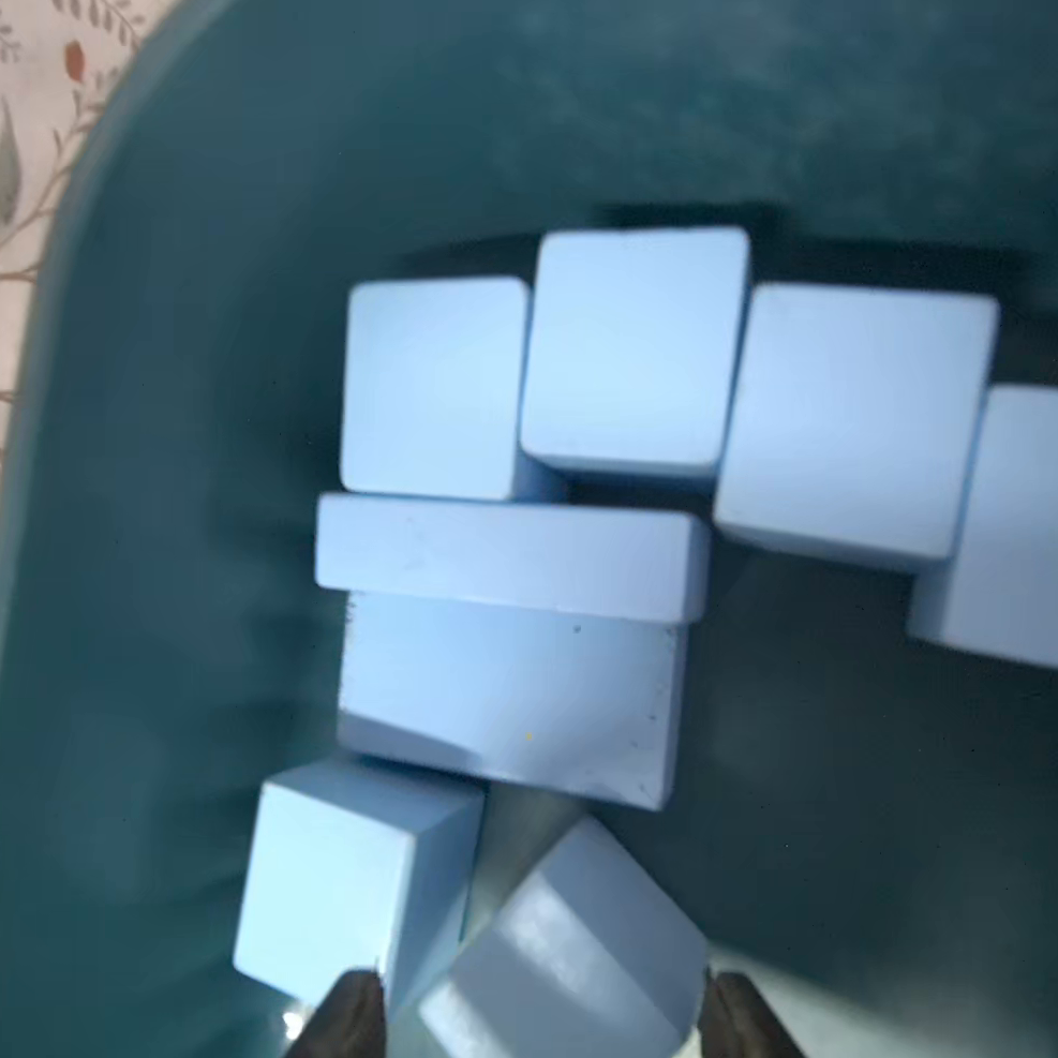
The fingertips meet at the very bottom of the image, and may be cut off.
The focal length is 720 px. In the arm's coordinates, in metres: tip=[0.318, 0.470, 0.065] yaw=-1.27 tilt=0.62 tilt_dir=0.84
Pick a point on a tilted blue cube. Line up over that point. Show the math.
Tilted blue cube: pixel (568, 1047)
Spot straight below the gripper: (564, 995)
Error right in the picture ≈ 0.001 m
Error up in the picture ≈ -0.006 m
Picture right, in the arm's axes = (cos(yaw), sin(yaw)) = (cos(-1.27), sin(-1.27)) = (0.296, -0.955)
Picture up, in the arm's axes = (-sin(yaw), cos(yaw)) = (0.955, 0.296)
Move = error right · picture right + error up · picture up = 0.001 · (0.296, -0.955) + (-0.006) · (0.955, 0.296) = (-0.005, -0.003) m
New position = tip + move = (0.318, 0.470) + (-0.005, -0.003) = (0.313, 0.467) m
Distance to move = √((-0.005)² + (-0.003)²) = 0.006 m
Lined up before moving (within 0.02 m)? 0.006 < 0.02, so yes
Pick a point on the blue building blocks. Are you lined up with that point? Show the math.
Blue building blocks: pixel (637, 357)
Spot straight below the gripper: (564, 995)
Error right in the picture ≈ 0.011 m
Error up in the picture ≈ 0.083 m
Picture right, in the arm's axes = (cos(yaw), sin(yaw)) = (cos(-1.27), sin(-1.27)) = (0.296, -0.955)
Picture up, in the arm's axes = (-sin(yaw), cos(yaw)) = (0.955, 0.296)
Move = error right · picture right + error up · picture up = 0.011 · (0.296, -0.955) + 0.083 · (0.955, 0.296) = (0.083, 0.014) m
New position = tip + move = (0.318, 0.470) + (0.083, 0.014) = (0.401, 0.484) m
Distance to move = √(0.083² + 0.014²) = 0.084 m
Lined up (within 0.02 m)? 0.084 ≥ 0.02, so no
